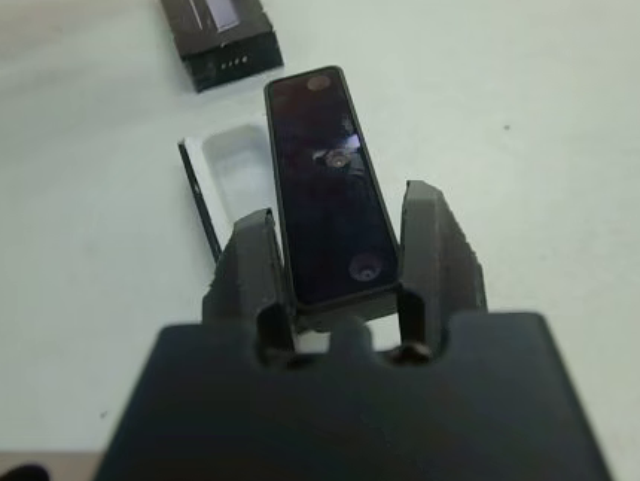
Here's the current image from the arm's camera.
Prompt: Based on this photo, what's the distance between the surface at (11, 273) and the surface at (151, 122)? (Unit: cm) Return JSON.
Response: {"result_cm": 9.8}

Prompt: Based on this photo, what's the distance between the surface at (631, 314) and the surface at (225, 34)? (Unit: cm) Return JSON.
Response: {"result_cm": 23.9}

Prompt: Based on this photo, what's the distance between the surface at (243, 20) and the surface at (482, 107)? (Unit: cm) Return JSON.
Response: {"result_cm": 14.2}

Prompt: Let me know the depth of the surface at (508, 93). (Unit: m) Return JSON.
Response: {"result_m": 0.233}

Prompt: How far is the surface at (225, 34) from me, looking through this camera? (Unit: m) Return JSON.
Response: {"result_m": 0.243}

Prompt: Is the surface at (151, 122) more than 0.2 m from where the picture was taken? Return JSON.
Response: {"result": true}

